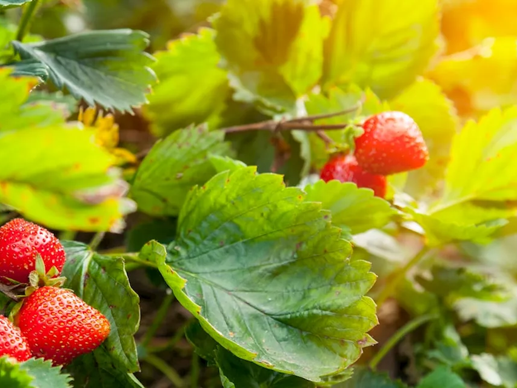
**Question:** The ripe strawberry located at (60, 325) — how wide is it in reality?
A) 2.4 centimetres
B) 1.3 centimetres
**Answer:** A

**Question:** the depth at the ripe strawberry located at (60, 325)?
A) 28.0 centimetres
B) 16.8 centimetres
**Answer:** A

